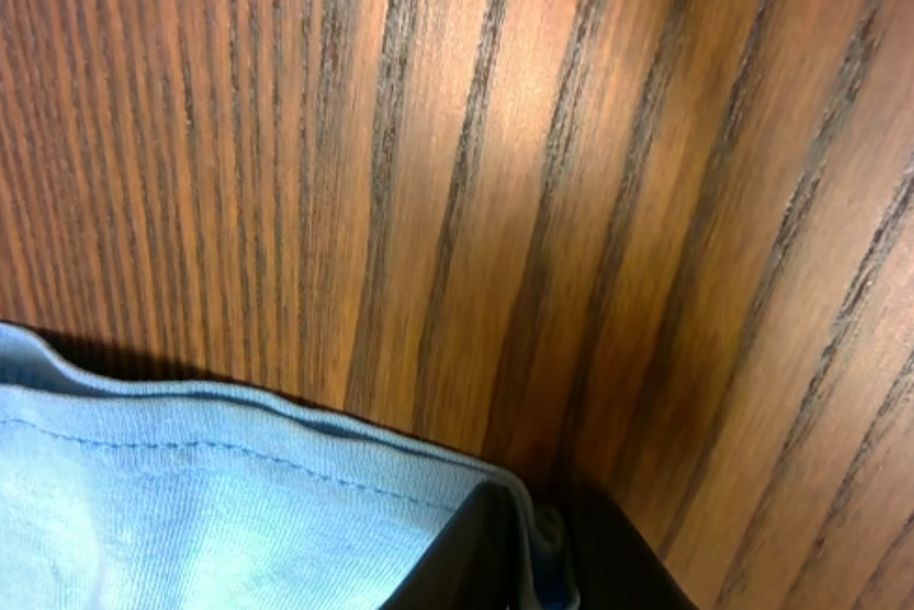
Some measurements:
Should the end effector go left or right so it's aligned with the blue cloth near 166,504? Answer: left
